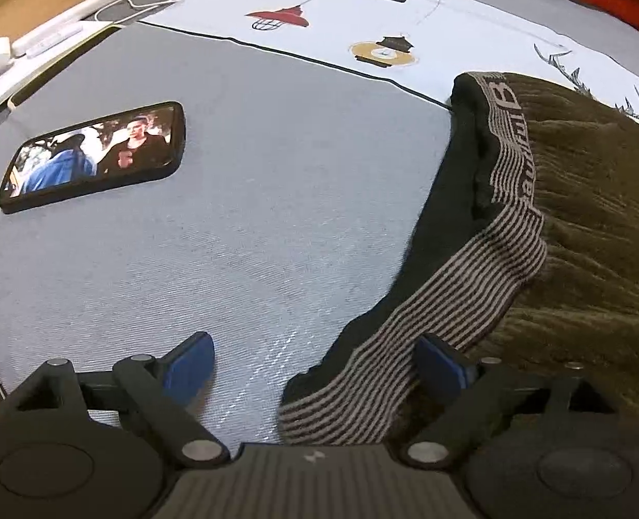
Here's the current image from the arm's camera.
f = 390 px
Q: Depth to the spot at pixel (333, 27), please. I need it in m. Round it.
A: around 0.33 metres
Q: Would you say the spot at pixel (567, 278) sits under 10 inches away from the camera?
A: yes
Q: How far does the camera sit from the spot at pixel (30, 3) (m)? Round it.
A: around 0.34 metres
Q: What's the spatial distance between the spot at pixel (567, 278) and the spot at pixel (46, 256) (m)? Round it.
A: around 0.29 metres
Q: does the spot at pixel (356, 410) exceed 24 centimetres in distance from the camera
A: no
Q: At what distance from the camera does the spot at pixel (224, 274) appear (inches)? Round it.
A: around 8 inches
